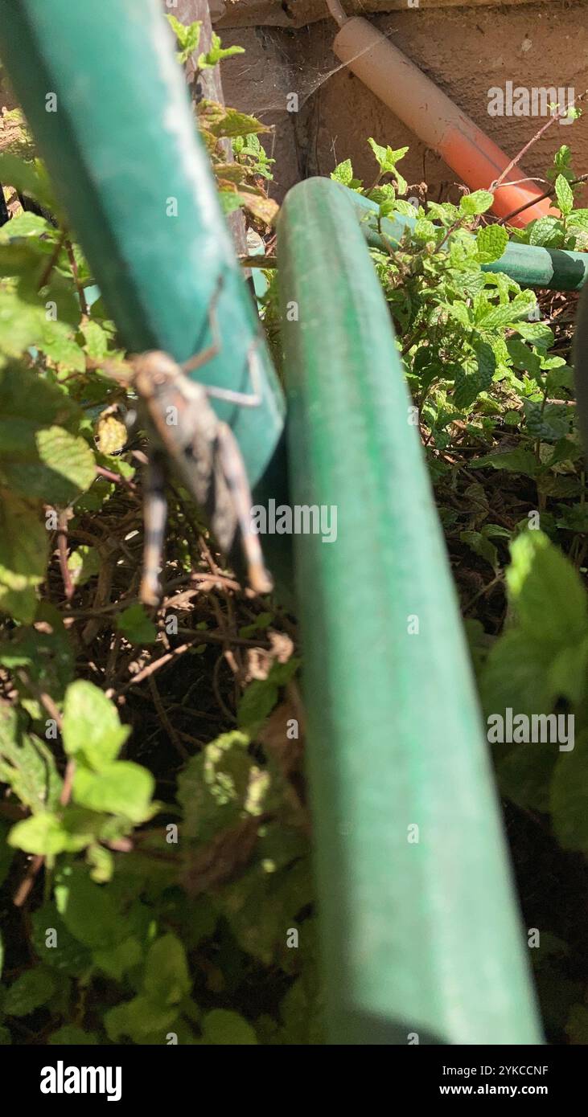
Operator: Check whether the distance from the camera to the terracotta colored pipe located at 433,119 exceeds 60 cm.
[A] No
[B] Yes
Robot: [B]
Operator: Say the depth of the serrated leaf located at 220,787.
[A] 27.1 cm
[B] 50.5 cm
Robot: [A]
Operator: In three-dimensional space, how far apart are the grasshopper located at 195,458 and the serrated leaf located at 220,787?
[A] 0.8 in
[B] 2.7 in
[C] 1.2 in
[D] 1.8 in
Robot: [B]
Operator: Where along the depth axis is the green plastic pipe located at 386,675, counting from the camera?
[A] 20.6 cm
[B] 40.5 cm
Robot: [A]
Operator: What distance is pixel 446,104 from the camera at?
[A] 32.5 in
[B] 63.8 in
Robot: [A]
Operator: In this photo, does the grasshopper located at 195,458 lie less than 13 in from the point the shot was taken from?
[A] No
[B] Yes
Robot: [B]
